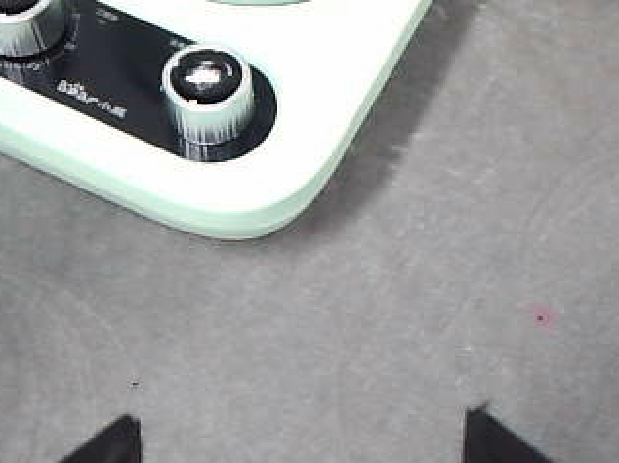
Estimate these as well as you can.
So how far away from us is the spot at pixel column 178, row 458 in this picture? 32.8 centimetres
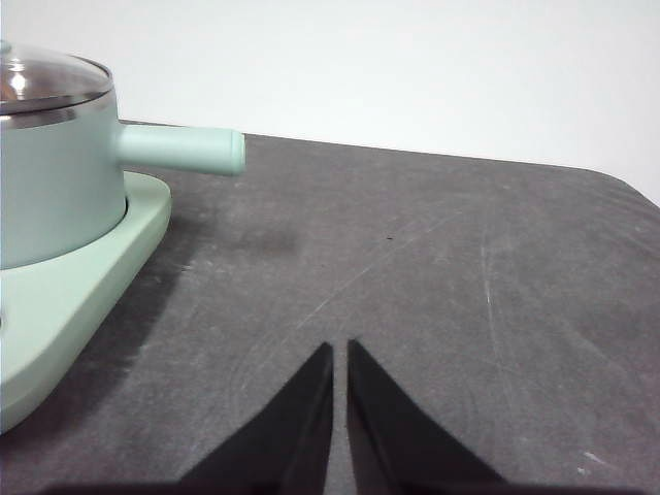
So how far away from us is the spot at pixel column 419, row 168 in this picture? 66.6 centimetres
